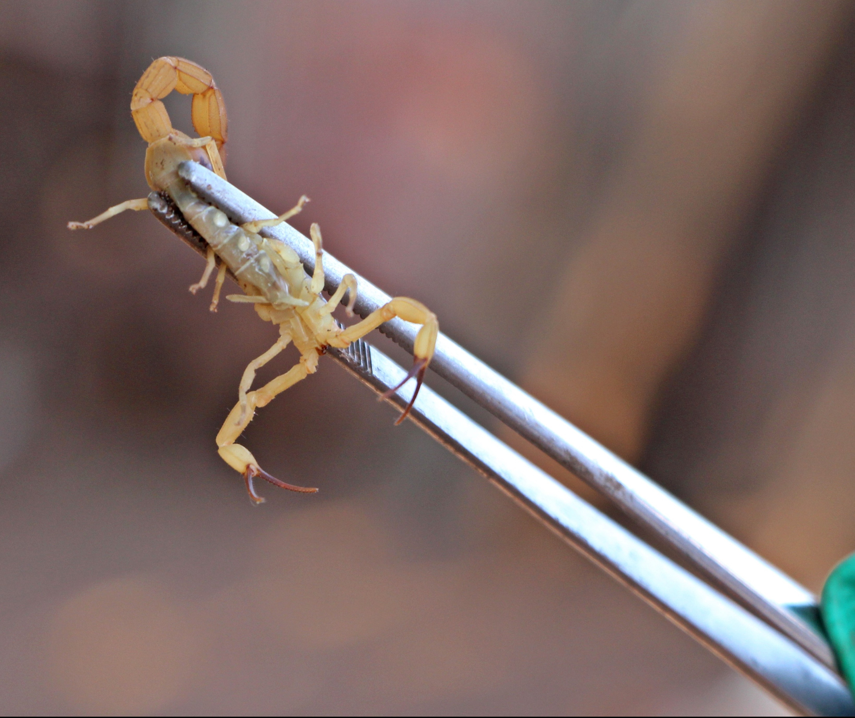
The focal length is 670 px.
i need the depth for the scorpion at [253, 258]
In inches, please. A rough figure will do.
3
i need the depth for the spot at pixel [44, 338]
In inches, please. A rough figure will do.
4
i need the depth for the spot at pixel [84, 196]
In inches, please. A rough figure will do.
4
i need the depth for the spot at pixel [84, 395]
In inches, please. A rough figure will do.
4
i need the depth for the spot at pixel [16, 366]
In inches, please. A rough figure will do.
4
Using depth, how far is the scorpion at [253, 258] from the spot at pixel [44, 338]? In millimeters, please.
54
